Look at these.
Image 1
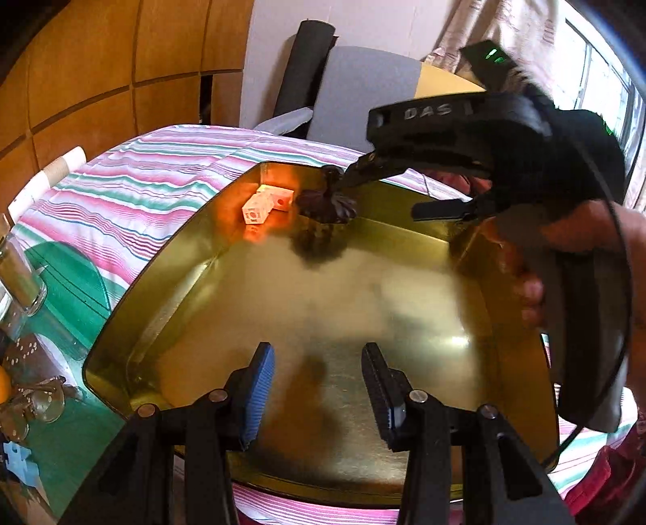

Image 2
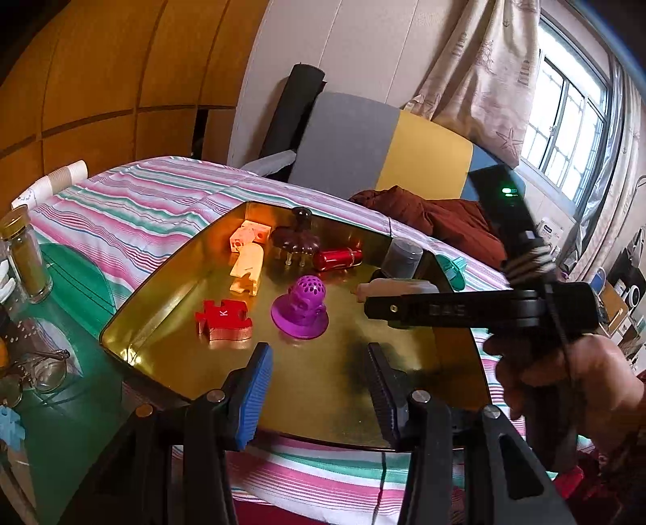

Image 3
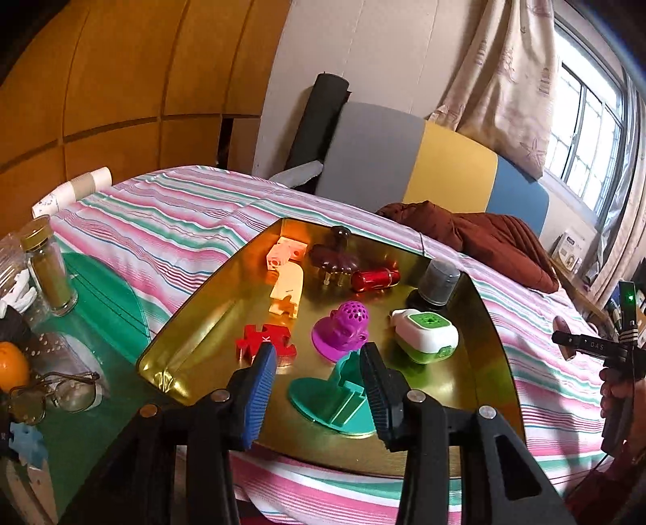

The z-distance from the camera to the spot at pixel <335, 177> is 101.6 cm.
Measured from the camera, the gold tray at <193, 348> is 18.6 cm away.
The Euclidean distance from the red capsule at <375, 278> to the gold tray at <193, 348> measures 21.4 cm.
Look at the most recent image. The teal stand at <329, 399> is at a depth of 14.8 cm.
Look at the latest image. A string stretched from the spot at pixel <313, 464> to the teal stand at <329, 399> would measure 5.4 cm.
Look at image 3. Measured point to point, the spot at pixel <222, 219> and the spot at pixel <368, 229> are 27.3 cm apart.
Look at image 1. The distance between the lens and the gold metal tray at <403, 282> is 21.7 cm.
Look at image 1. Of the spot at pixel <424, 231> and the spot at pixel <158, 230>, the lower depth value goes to the spot at pixel <158, 230>.
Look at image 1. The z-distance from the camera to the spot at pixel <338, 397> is 14.2 cm.
